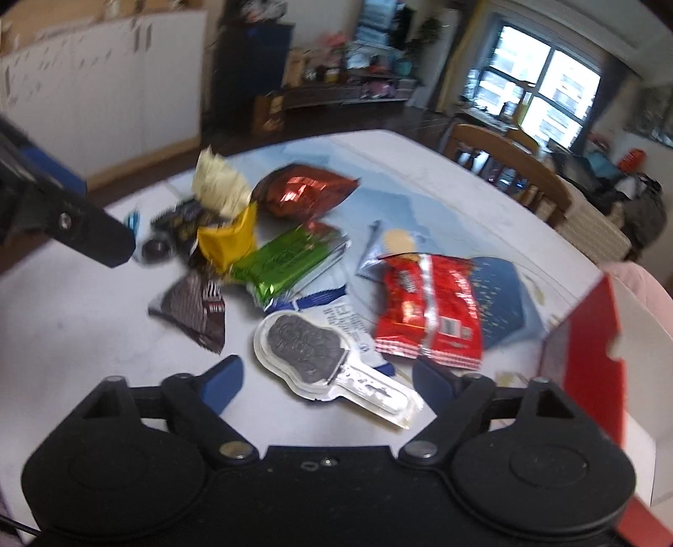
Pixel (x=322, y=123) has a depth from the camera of 251 cm.
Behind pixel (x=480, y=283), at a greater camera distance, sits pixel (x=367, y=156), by 15 cm.
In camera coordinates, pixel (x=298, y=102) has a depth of 231 cm.
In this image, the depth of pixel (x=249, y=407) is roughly 19 cm.
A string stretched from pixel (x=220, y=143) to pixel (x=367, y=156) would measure 181 cm.
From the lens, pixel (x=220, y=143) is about 190 cm away.
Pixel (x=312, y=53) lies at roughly 237 cm from the camera.
